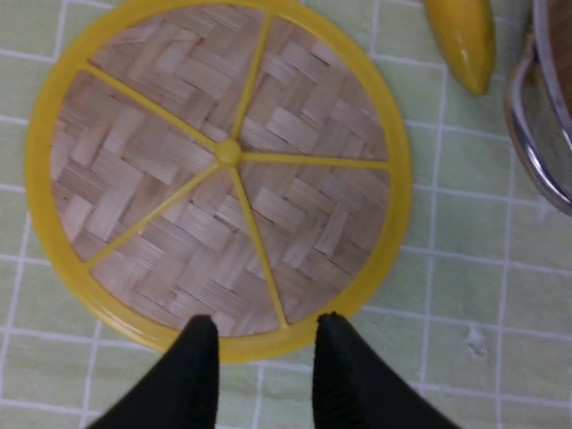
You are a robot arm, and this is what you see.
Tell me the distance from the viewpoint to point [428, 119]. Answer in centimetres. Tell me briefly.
Point [428, 119] is at a depth of 33.6 cm.

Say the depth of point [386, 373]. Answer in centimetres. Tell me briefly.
The distance between the lens and point [386, 373] is 9.1 cm.

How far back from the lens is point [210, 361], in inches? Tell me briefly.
In camera coordinates, point [210, 361] has a depth of 3.8 in.

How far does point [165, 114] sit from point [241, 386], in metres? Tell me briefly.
A straight line from point [241, 386] to point [165, 114] would be 0.157 m long.

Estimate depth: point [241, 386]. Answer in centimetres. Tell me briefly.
The camera is separated from point [241, 386] by 29.9 cm.

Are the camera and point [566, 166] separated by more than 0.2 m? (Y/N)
Y

